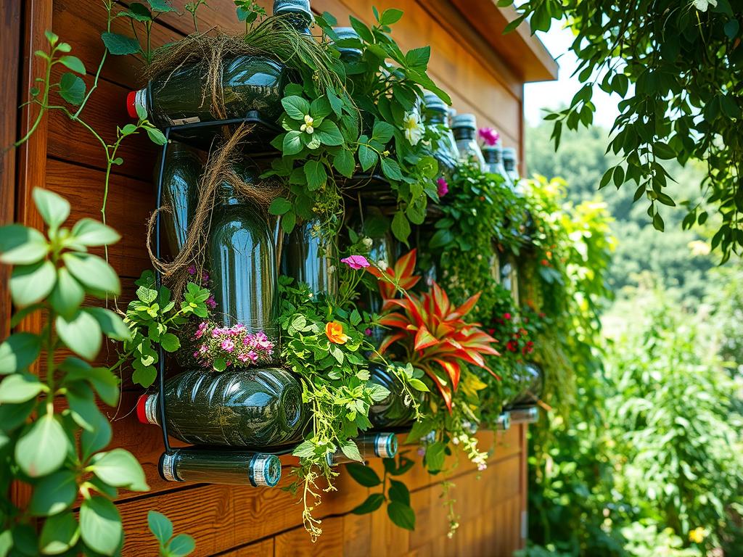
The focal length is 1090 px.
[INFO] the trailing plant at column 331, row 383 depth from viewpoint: 5.7 ft.
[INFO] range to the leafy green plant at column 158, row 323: 5.5 ft.
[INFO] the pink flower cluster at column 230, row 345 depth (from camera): 5.5 ft.
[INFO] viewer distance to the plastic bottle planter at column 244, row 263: 5.6 ft.
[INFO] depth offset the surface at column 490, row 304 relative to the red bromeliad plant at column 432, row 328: 1.2 ft.
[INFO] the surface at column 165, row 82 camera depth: 5.6 ft.
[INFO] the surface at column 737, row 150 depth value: 7.1 ft.
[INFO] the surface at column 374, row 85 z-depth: 6.3 ft.
